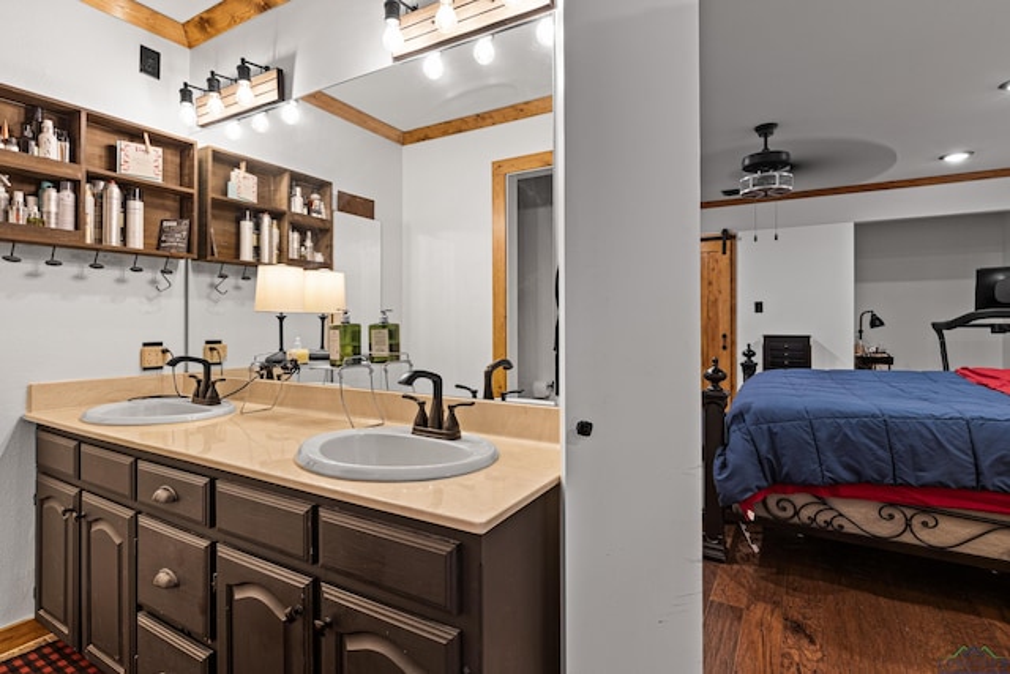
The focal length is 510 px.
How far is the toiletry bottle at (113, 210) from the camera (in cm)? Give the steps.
Edge pixels: (113, 181), (111, 246)
Physical span ≈ 26.7 cm
Span in the image = √((113 - 111)² + (246 - 181)²) = 65 px
Distance from the camera = focal length × physical span / span in the image = 510 × 26.7 / 65 = 209.5 cm
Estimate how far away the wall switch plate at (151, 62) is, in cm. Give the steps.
Edge pixels: (140, 45), (159, 79)
Physical span ≈ 17.8 cm
Span in the image = √((159 - 140)² + (79 - 45)²) = 39 px
Distance from the camera = focal length × physical span / span in the image = 510 × 17.8 / 39 = 232.8 cm
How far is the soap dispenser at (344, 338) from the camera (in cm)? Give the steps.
Edge pixels: (342, 312), (341, 365)
Physical span ≈ 20.1 cm
Span in the image = √((342 - 341)² + (365 - 312)²) = 53 px
Distance from the camera = focal length × physical span / span in the image = 510 × 20.1 / 53 = 193.4 cm
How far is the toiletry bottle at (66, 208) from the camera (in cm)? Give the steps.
Edge pixels: (67, 180), (65, 230)
Physical span ≈ 19.2 cm
Span in the image = √((67 - 65)² + (230 - 180)²) = 50 px
Distance from the camera = focal length × physical span / span in the image = 510 × 19.2 / 50 = 195.8 cm
